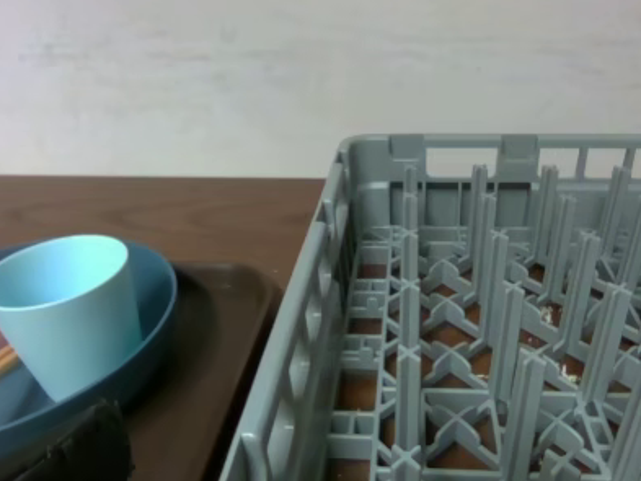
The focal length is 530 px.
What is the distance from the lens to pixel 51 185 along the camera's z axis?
666mm

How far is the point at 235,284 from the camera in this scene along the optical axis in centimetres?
44.4

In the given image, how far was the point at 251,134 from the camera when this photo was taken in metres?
0.619

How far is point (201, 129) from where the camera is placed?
628 mm

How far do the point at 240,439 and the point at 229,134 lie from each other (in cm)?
48.7

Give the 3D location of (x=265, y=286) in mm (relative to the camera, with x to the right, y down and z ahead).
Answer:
(-43, 37, 436)

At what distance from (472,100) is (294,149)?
20.6cm

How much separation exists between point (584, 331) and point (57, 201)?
0.556 m

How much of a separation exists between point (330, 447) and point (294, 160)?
0.397 meters

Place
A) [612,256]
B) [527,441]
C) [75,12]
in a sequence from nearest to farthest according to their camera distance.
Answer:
[527,441] → [612,256] → [75,12]

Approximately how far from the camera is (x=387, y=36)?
541 millimetres

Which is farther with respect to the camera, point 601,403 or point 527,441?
point 601,403

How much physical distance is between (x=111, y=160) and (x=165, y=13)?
0.628 ft

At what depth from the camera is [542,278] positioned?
1.412 feet

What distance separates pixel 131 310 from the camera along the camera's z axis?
32.0cm

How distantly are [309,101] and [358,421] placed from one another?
0.385 metres

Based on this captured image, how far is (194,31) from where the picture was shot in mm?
575

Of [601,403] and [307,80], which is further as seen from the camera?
[307,80]

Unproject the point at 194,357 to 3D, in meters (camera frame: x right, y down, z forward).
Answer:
(-0.085, 0.081, 0.374)

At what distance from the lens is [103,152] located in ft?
2.181

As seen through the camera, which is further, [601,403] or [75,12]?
[75,12]

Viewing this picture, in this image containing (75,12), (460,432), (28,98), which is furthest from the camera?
(28,98)

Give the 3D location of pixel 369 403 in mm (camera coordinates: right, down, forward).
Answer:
(31, 100, 321)
